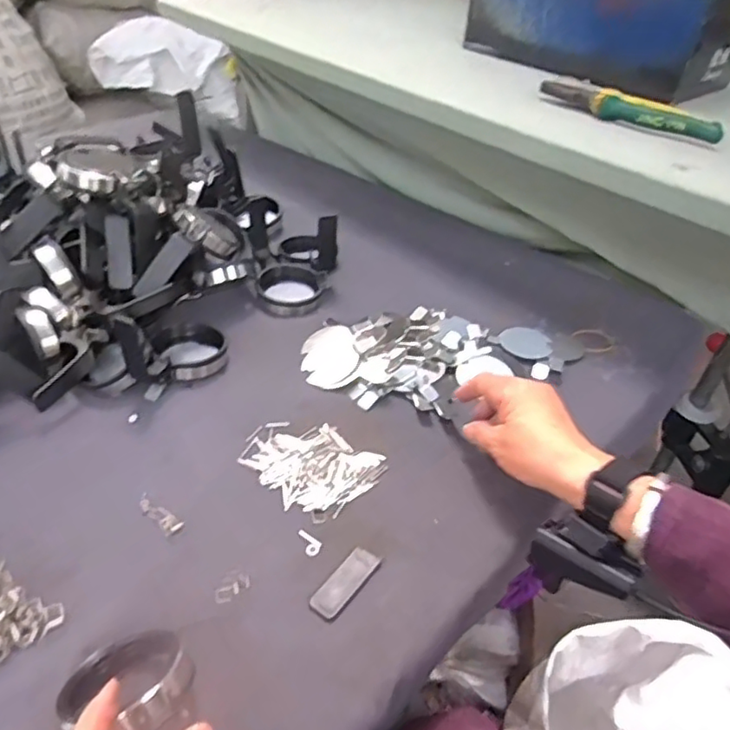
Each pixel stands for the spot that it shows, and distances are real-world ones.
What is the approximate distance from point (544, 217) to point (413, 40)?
367mm

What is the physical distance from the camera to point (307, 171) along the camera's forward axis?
1039mm

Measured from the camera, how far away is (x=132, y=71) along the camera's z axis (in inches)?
93.26

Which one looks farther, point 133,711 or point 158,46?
point 158,46

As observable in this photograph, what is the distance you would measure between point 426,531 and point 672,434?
29.09 inches

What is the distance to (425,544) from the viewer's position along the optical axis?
460 mm

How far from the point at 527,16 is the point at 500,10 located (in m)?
0.040

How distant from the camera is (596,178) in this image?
60.7 cm

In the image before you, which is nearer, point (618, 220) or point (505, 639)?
point (618, 220)

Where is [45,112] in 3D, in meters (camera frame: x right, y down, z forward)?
(-1.027, -0.812, 2.083)

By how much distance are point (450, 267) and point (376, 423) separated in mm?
310

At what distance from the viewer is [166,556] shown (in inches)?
17.46

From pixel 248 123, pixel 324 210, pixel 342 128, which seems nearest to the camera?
pixel 324 210

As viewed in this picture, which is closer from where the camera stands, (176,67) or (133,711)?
(133,711)

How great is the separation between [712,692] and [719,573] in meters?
0.261

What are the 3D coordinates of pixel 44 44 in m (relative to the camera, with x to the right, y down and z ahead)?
(-1.159, -1.159, 2.353)

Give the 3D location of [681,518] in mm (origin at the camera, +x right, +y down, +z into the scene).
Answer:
(196, 95, 381)

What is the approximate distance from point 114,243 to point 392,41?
0.609 metres

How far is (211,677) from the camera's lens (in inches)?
14.55

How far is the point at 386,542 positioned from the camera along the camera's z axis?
1.508 feet

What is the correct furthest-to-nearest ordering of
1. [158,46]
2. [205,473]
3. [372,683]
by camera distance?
1. [158,46]
2. [205,473]
3. [372,683]

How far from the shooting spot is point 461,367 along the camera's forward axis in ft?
2.012

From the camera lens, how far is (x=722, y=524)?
1.207ft
